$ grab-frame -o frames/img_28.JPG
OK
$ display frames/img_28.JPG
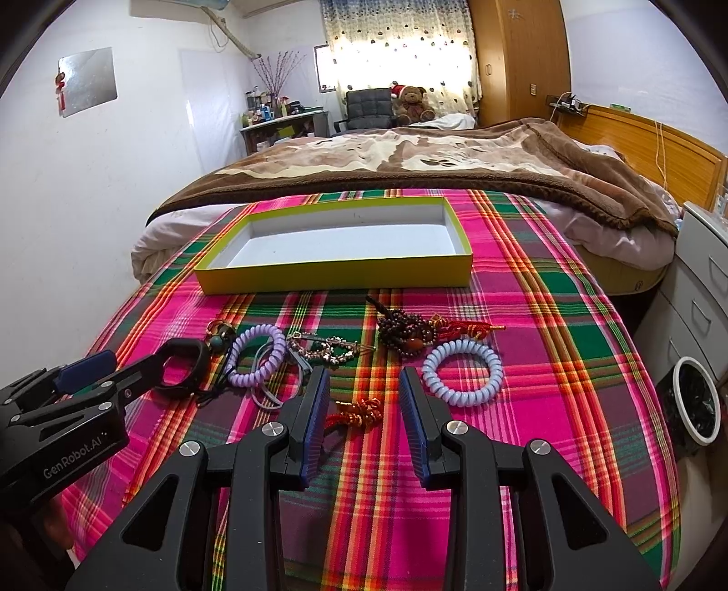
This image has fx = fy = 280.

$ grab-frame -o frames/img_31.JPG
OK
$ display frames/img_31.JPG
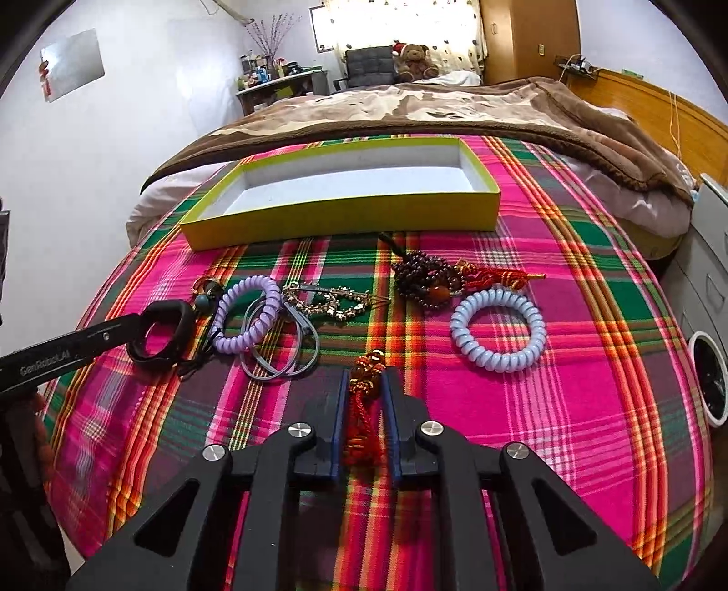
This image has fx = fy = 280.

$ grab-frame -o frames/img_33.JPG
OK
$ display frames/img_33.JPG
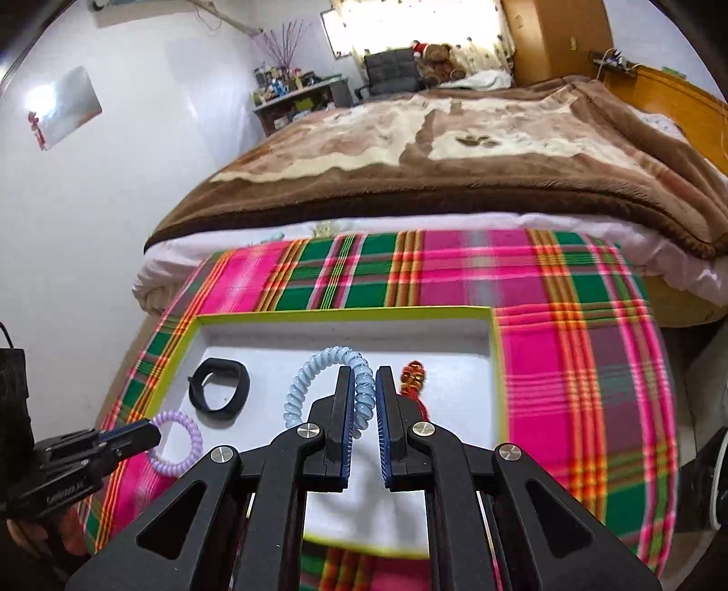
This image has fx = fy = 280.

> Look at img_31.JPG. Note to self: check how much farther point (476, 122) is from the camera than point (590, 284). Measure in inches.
12.1
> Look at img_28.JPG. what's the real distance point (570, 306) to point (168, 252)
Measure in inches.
35.2
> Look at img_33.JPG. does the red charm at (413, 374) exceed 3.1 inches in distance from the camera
Yes.
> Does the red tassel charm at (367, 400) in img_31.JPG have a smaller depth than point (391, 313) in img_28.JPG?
Yes.
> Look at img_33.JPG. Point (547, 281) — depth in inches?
8.0
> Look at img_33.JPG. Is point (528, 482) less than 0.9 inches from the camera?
No.
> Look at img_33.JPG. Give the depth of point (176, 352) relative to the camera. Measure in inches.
9.1
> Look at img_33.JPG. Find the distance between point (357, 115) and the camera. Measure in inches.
44.2
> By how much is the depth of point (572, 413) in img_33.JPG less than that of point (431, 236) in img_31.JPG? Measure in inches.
2.5
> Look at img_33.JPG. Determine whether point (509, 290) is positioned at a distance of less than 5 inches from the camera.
No.
